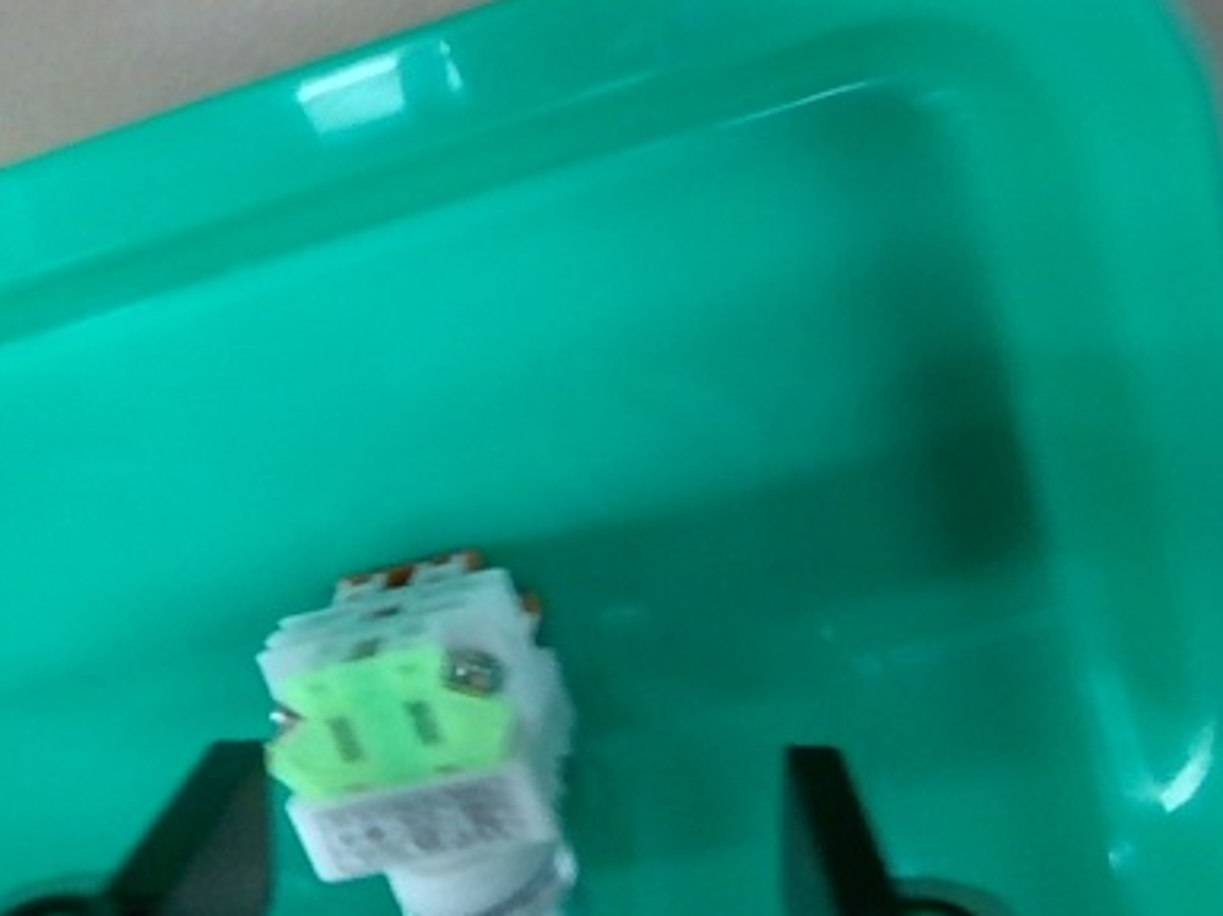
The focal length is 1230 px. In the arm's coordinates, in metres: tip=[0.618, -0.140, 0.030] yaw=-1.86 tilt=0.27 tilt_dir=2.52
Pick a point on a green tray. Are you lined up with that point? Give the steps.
Green tray: at (765, 280)
Where the gripper would land: (533, 757)
Offset right in the picture ≈ 0.032 m
Offset up in the picture ≈ 0.062 m
Picture right, in the arm's axes = (cos(yaw), sin(yaw)) = (cos(-1.86), sin(-1.86)) = (-0.285, -0.958)
Picture up, in the arm's axes = (-sin(yaw), cos(yaw)) = (0.958, -0.285)
Move = offset right · picture right + offset up · picture up = 0.032 · (-0.285, -0.958) + 0.062 · (0.958, -0.285) = (0.050, -0.048) m
Target = tip + move = (0.618, -0.140) + (0.050, -0.048) = (0.668, -0.188) m
Length of the move = √(0.050² + (-0.048)²) = 0.069 m
Lined up (within 0.02 m)? 0.069 ≥ 0.02, so no
